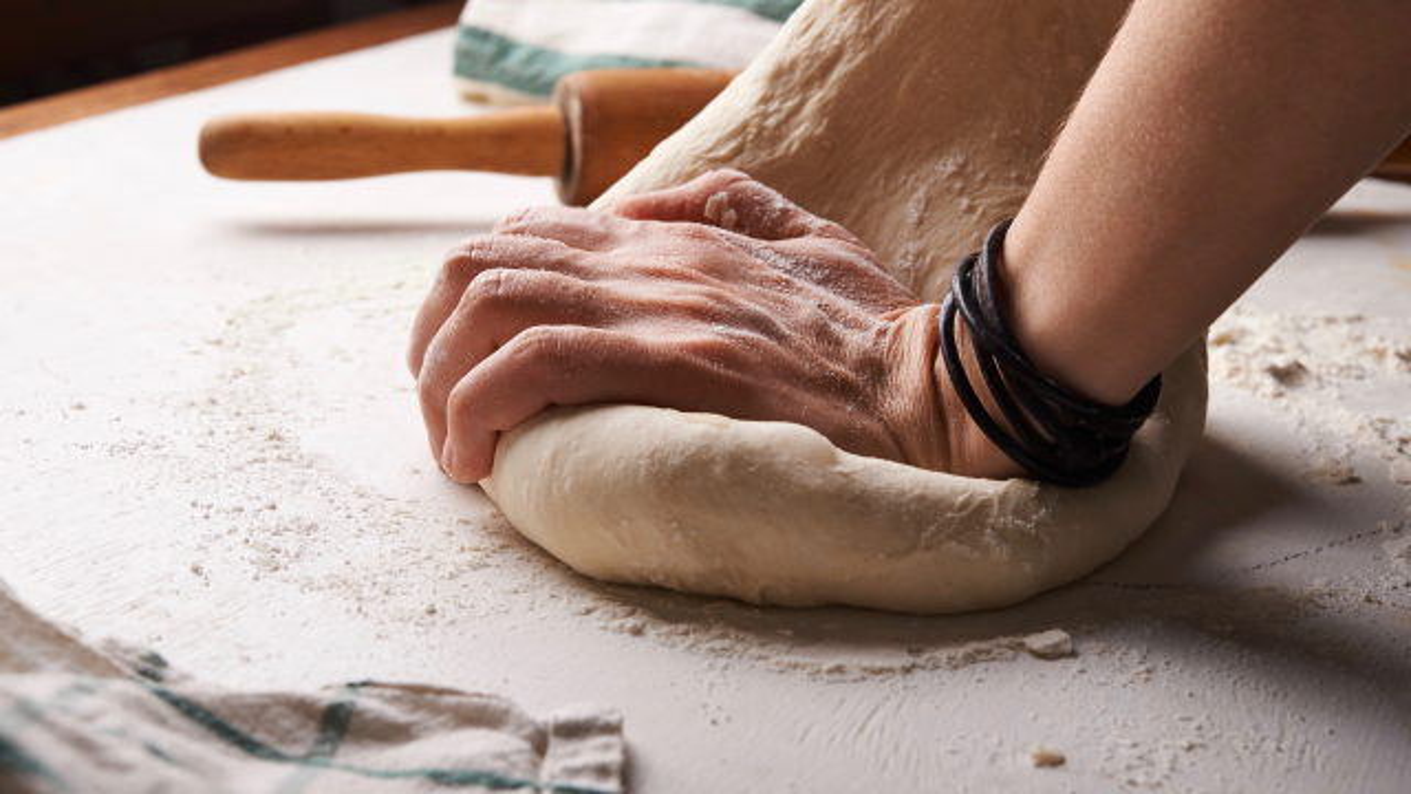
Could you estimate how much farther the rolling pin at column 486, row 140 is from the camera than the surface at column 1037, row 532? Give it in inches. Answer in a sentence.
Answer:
The camera's distance to the rolling pin at column 486, row 140 is greater than its distance to the surface at column 1037, row 532 by 9.9 inches.
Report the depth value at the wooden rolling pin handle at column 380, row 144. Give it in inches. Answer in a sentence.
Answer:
The wooden rolling pin handle at column 380, row 144 appears at a camera distance of 22.7 inches.
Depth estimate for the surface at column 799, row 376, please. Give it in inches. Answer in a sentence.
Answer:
The surface at column 799, row 376 has a depth from the camera of 14.1 inches.
